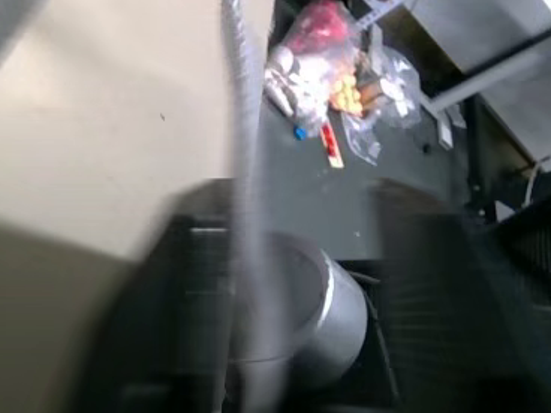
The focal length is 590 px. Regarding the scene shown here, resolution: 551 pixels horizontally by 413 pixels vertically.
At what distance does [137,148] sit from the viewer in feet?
0.438

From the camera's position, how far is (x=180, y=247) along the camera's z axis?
76 millimetres

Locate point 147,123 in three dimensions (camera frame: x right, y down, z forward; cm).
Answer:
(-3.1, -2.0, 13.9)

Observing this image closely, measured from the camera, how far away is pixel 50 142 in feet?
0.383

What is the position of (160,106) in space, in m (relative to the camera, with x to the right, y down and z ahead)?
(-0.029, -0.025, 0.144)

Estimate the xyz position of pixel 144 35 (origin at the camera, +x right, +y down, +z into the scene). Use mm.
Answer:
(-35, -45, 150)

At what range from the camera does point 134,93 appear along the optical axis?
0.139 meters

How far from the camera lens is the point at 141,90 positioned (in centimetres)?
14.1

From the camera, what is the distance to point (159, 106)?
0.144m

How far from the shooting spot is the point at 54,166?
0.115 meters

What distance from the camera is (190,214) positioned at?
0.285ft

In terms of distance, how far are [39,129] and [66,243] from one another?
2.5 cm

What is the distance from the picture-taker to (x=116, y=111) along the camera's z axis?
0.133 meters
